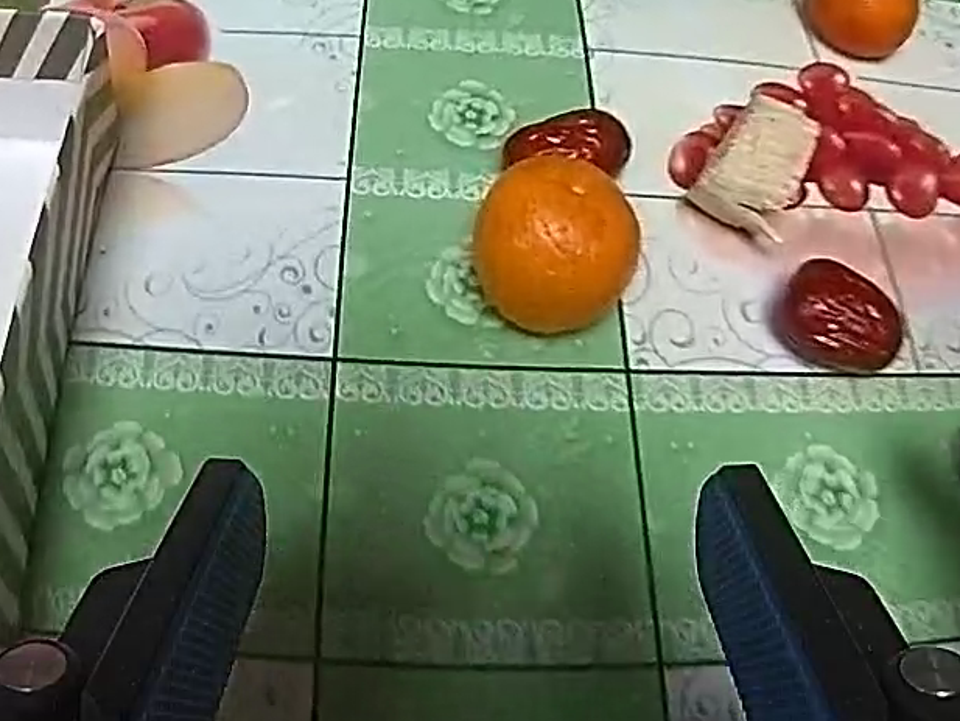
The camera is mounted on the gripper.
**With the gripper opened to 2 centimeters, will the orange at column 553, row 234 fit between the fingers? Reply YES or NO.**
NO.

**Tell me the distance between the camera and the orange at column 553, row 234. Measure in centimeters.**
I'd say 17.5 centimeters.

